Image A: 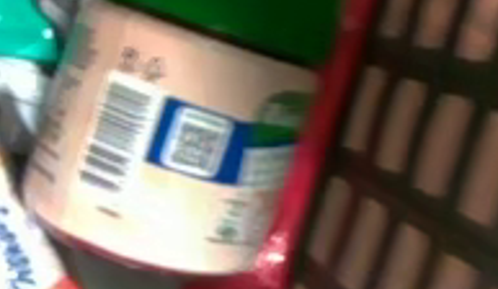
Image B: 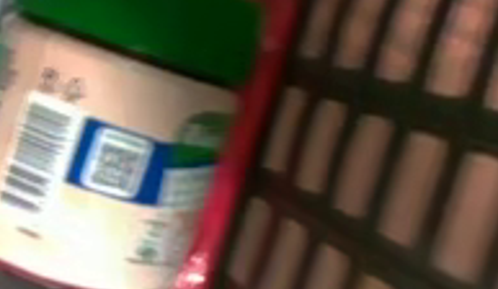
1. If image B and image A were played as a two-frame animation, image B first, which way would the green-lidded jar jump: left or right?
Right
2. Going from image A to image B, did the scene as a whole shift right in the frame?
No
